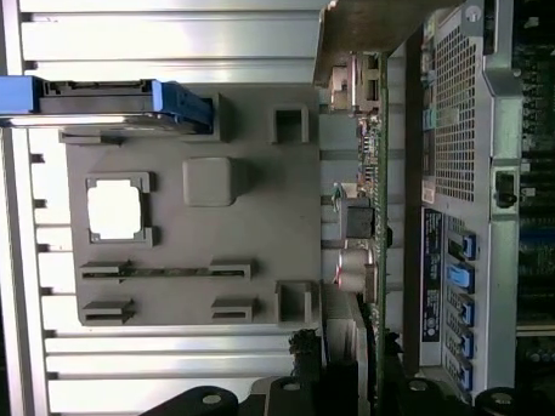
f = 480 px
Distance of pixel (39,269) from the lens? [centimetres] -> 45.2 cm from the camera.
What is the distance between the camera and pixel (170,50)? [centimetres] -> Maybe 42.2 cm.
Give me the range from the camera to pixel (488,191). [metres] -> That's 0.250 m.
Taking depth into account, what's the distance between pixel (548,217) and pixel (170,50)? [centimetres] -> approx 35.6 cm
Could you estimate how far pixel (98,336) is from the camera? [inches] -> Somewhere near 17.9 in.
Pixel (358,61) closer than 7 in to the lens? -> Yes.
